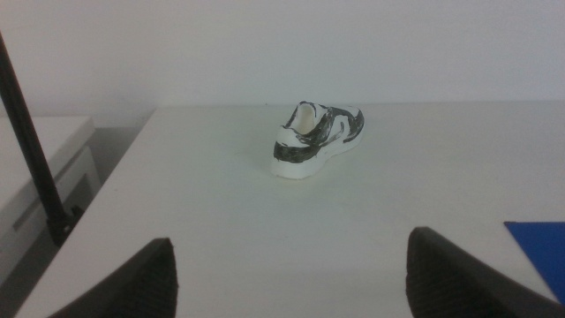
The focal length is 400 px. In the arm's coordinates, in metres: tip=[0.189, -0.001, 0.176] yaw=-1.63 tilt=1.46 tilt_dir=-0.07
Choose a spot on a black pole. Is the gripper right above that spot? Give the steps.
Black pole: pixel (32, 145)
Where the gripper would land: below the picture
Error right in the picture ≈ -0.258 m
Error up in the picture ≈ 0.284 m
Picture right, in the arm's axes = (cos(yaw), sin(yaw)) = (cos(-1.63), sin(-1.63)) = (-0.059, -0.998)
Picture up, in the arm's axes = (-sin(yaw), cos(yaw)) = (0.998, -0.059)
Move = error right * picture right + error up * picture up = -0.258 * (-0.059, -0.998) + 0.284 * (0.998, -0.059) = (0.299, 0.241) m
Goal = tip + move = (0.189, -0.001) + (0.299, 0.241) = (0.488, 0.240) m
Distance to move = sqrt(0.299^2 + 0.241^2) = 0.384 m
Lined up (within 0.02 m)? 0.384 >= 0.02, so no
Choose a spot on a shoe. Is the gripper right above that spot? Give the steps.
Shoe: pixel (315, 140)
Where the gripper would land: below the picture
Error right in the picture ≈ 0.034 m
Error up in the picture ≈ 0.306 m
Picture right, in the arm's axes = (cos(yaw), sin(yaw)) = (cos(-1.63), sin(-1.63)) = (-0.059, -0.998)
Picture up, in the arm's axes = (-sin(yaw), cos(yaw)) = (0.998, -0.059)
Move = error right * picture right + error up * picture up = 0.034 * (-0.059, -0.998) + 0.306 * (0.998, -0.059) = (0.303, -0.052) m
Goal = tip + move = (0.189, -0.001) + (0.303, -0.052) = (0.492, -0.053) m
Distance to move = sqrt(0.303^2 + (-0.052)^2) = 0.307 m
Lined up (within 0.02 m)? 0.307 >= 0.02, so no
